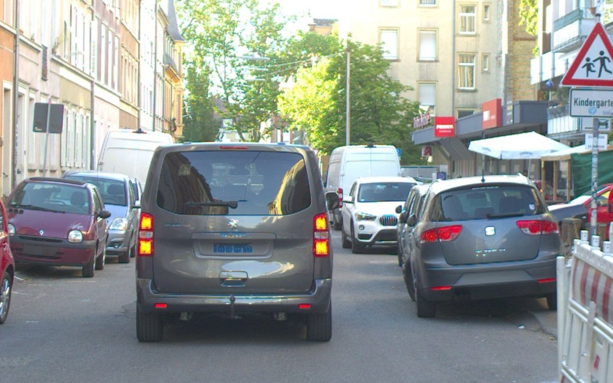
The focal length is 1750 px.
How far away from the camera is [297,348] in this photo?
16252 millimetres

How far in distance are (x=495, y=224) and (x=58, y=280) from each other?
9054 millimetres

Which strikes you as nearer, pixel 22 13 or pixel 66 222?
pixel 66 222

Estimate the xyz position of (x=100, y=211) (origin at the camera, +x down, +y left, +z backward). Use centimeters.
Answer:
(31, 330, -2800)

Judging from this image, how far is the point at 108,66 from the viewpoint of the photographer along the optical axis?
64.2 m

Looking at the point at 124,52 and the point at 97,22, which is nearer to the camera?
the point at 97,22

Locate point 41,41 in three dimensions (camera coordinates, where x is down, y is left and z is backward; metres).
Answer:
(-3.90, 6.92, -45.70)

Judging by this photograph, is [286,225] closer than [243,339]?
Yes

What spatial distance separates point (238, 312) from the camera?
15563 millimetres

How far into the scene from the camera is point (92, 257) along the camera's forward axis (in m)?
26.3

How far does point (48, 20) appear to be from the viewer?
4856cm

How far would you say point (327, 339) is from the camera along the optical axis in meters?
15.8

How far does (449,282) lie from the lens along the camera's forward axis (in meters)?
19.4

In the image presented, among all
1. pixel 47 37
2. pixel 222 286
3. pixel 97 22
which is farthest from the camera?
pixel 97 22

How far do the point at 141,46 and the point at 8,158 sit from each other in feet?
128

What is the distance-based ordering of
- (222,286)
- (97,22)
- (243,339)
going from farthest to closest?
(97,22) → (243,339) → (222,286)

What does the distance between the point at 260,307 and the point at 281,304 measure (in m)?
0.19

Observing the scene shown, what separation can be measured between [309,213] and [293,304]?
0.82 metres

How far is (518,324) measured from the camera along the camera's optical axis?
19.8 metres

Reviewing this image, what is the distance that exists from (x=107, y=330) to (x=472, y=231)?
421 centimetres

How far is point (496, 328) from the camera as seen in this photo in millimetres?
19025

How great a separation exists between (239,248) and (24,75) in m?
28.7

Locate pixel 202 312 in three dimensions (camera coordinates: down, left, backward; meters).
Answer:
(1.06, 0.92, -15.49)
